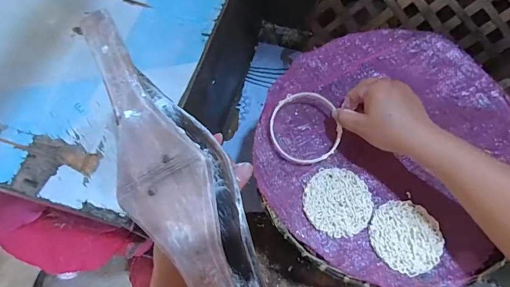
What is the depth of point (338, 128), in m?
0.423
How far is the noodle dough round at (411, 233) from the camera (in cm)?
39.0
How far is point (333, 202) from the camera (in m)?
0.406
